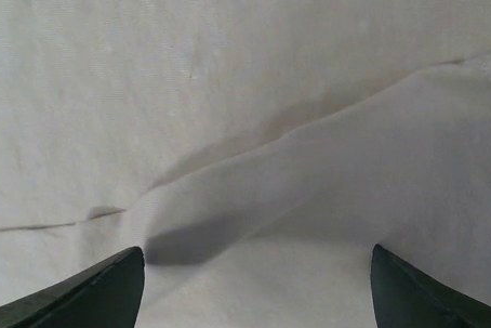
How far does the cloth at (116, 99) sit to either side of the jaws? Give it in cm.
Left 5.1 cm.

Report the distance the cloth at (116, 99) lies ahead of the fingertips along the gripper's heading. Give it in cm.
Approximately 4.7 cm.

